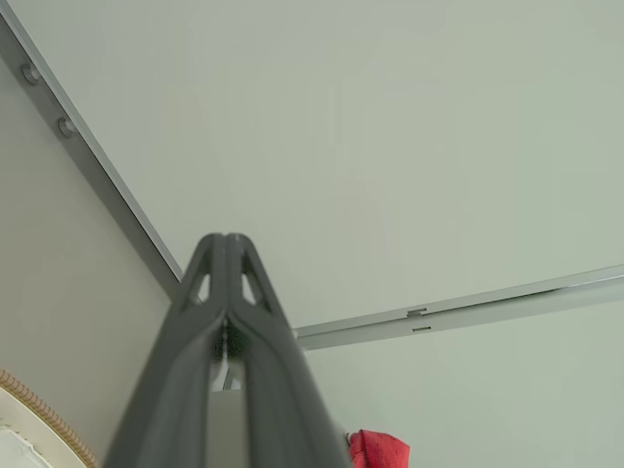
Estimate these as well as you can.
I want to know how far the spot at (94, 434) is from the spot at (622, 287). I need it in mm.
about 978 mm
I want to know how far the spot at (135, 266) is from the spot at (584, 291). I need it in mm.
about 885 mm
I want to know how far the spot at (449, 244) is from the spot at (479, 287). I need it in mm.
about 126 mm
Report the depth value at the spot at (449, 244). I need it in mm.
about 884 mm
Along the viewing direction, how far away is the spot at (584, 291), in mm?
about 938 mm
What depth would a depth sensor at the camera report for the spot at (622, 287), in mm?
about 922 mm
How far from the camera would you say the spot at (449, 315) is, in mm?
about 990 mm
